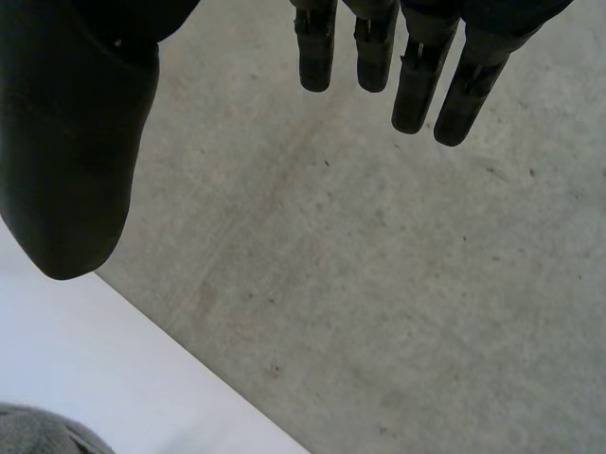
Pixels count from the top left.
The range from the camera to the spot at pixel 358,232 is 25 inches.
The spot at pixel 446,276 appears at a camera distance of 24 inches.
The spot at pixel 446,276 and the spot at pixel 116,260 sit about 24 inches from each other.
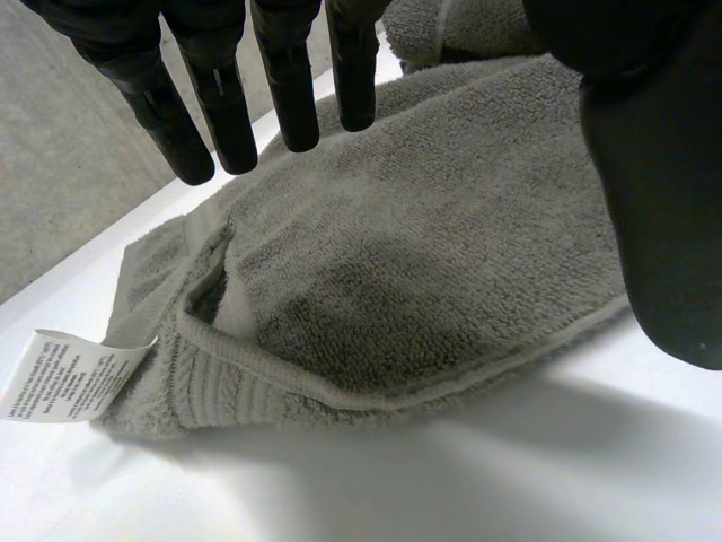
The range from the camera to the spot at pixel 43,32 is 23 inches.
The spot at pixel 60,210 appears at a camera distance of 24 inches.
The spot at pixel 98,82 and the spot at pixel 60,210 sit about 7 inches from each other.
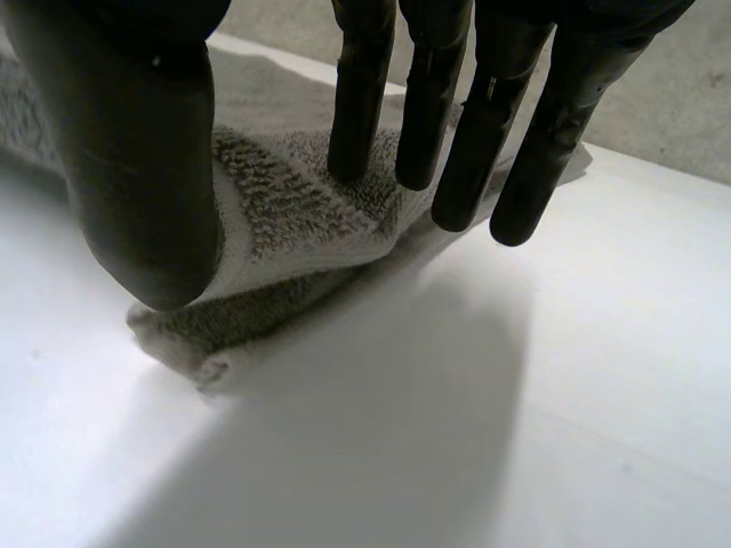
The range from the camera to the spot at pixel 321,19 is 26 inches.
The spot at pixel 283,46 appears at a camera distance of 27 inches.
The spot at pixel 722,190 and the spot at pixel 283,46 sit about 24 inches from each other.
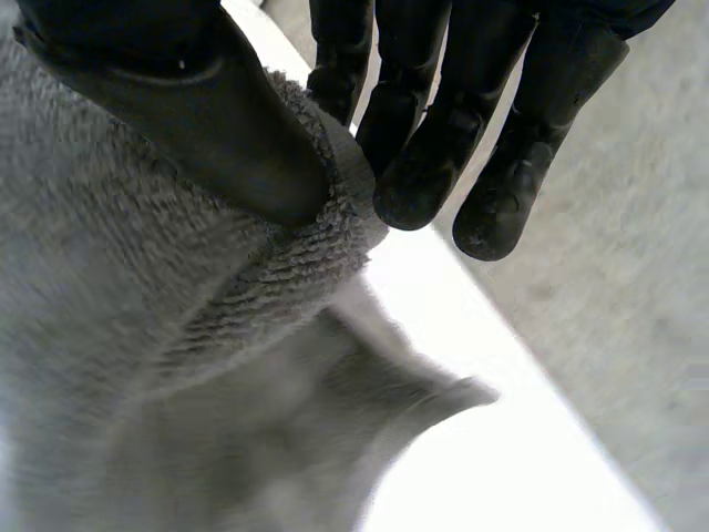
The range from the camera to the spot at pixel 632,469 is 22 inches.
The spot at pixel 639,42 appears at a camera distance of 22 inches.
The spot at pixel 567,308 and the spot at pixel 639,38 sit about 14 inches from each other.
